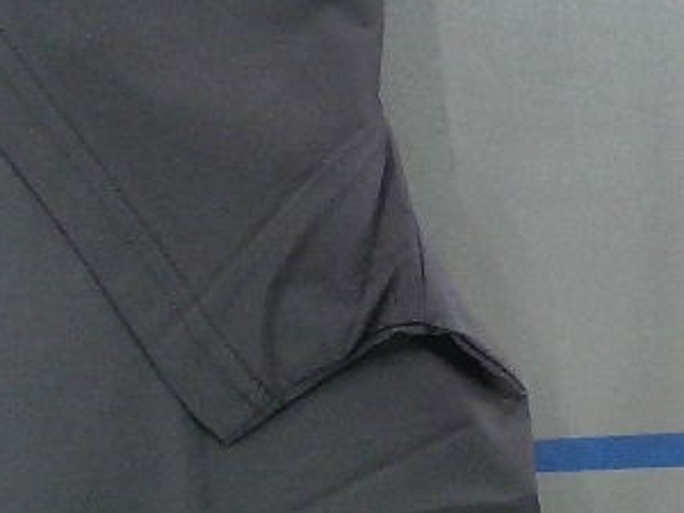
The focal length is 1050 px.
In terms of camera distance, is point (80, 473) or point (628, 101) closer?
point (628, 101)

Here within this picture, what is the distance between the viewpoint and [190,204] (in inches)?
12.69

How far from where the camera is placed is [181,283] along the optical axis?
1.055 ft

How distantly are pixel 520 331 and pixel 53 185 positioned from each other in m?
0.149

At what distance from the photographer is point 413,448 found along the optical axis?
1.012 ft

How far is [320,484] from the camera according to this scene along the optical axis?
314mm

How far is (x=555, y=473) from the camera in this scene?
30.5cm

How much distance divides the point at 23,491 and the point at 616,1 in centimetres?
23.2

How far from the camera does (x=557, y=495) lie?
0.305m

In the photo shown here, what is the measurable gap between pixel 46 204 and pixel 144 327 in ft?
0.162

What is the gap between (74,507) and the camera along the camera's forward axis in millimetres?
326

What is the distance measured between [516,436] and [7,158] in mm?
177

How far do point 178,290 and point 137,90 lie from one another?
63 mm

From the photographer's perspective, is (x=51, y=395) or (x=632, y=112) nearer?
(x=632, y=112)

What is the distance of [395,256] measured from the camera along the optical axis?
0.999ft

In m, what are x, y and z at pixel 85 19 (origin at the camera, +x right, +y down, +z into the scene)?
(-0.078, -0.073, 0.333)

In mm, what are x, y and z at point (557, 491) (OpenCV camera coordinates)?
(63, 69, 305)

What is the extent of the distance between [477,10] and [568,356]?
107 mm

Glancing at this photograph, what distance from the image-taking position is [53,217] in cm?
33.2

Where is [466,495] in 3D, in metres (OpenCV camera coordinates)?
(0.036, 0.070, 0.305)

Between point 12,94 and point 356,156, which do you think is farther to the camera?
point 12,94
